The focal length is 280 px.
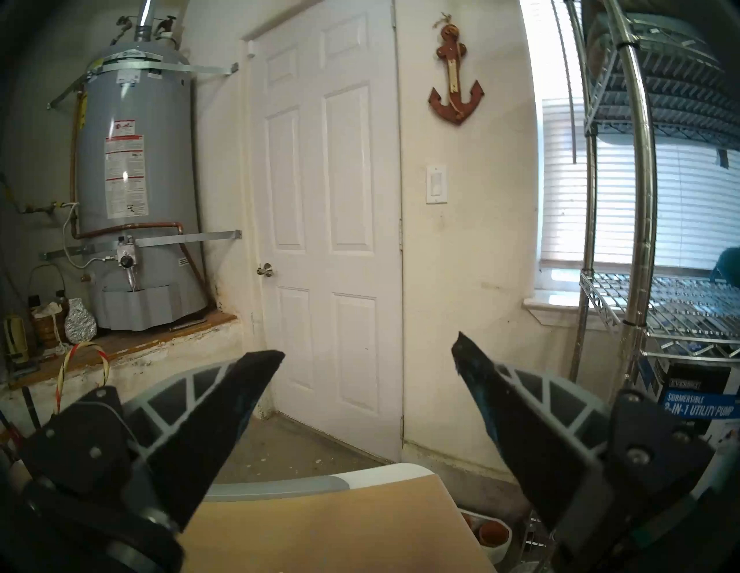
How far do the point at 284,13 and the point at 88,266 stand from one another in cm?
154.6

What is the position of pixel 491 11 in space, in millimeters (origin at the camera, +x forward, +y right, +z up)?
(699, 388, 832)

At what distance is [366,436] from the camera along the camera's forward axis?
1283 mm

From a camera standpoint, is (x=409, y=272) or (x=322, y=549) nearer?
(x=322, y=549)

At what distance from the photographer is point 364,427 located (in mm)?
1279

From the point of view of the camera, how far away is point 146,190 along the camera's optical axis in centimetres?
118.8

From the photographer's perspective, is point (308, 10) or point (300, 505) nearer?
point (300, 505)

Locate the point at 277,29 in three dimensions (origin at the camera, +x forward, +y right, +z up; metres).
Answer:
(1.191, -0.441, 1.238)

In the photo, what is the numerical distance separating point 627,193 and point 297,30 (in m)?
1.463

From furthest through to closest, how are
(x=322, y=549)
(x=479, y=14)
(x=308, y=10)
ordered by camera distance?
(x=308, y=10), (x=479, y=14), (x=322, y=549)

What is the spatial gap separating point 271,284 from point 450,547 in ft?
4.567

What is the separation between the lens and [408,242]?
39.66 inches

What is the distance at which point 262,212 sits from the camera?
55.87 inches

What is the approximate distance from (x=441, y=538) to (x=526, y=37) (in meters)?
1.126

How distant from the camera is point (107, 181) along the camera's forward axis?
111.3cm

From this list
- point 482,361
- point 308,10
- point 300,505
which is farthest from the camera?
point 308,10

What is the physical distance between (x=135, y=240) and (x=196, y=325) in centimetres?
51.6

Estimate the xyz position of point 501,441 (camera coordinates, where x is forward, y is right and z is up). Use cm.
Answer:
(7.9, 4.1, -4.9)

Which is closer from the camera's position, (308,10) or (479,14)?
(479,14)

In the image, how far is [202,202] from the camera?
5.012 ft

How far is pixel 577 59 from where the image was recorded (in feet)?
1.994

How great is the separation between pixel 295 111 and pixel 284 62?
27.5 centimetres

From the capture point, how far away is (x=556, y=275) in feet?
2.478
